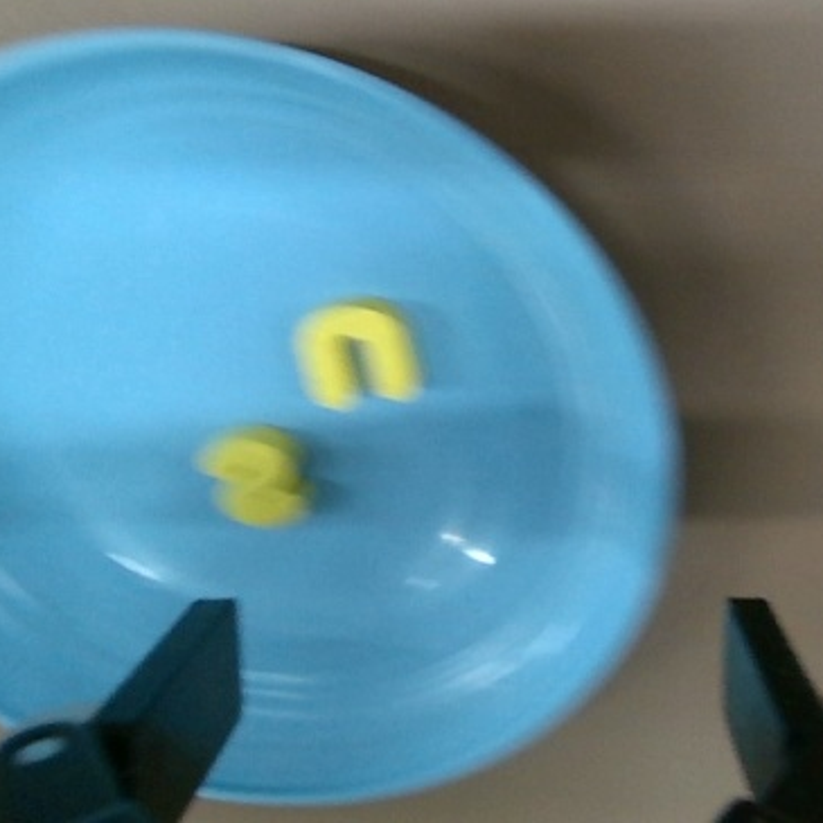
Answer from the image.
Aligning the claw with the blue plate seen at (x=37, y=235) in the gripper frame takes 10.0 cm left and 7.2 cm up.
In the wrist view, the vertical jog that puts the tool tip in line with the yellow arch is 4.4 cm up.
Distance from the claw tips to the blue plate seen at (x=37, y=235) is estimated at 12.7 cm.
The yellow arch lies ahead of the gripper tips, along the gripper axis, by 4.0 cm.
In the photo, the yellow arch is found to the left of the gripper.
